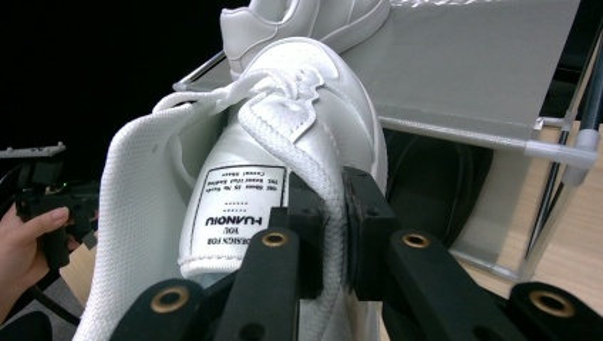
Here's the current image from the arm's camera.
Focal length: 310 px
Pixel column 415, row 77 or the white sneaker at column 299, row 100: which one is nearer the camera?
white sneaker at column 299, row 100
